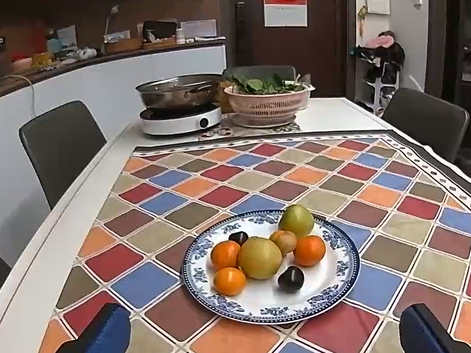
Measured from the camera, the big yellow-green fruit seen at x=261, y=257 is 372 millimeters away.
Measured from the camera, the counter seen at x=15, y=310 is 336 millimeters away.
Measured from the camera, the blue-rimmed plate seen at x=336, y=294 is 352 millimeters away.
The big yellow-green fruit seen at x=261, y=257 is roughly 50 millimeters across.
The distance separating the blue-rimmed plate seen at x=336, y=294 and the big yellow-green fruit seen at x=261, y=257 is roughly 94 millimeters.
